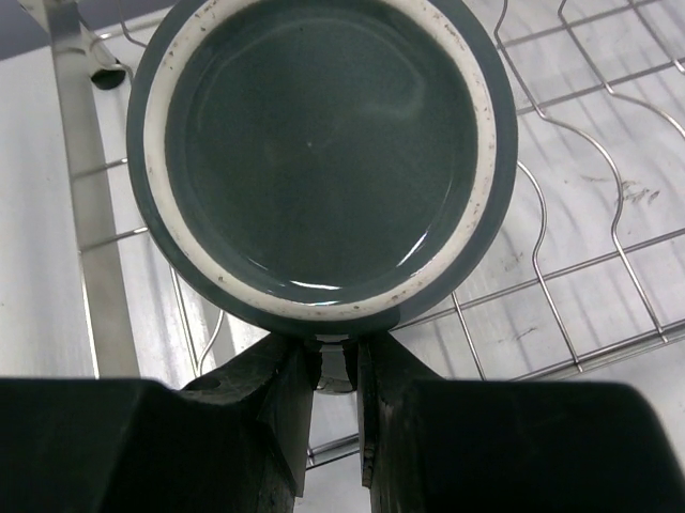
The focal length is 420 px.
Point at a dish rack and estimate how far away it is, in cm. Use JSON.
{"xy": [583, 264], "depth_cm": 23.3}
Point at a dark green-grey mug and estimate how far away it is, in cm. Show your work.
Position in the image: (322, 144)
Edge pixels: (130, 168), (515, 168)
Size in the image = 515 − 130 = 385 px
Actual size ≈ 8.2 cm
Depth = focal length × actual size / size in the image = 420 × 8.2 / 385 = 8.9 cm
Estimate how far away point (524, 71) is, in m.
0.275
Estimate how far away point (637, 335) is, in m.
0.221
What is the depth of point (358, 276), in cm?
9.4
